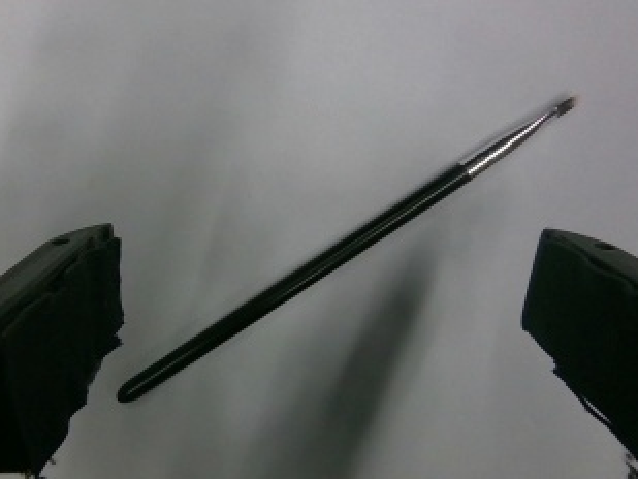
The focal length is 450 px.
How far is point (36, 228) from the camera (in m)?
0.129
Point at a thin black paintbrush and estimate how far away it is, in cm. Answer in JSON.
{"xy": [473, 164], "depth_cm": 12.7}
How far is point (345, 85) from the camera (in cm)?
12.6
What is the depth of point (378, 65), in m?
0.126
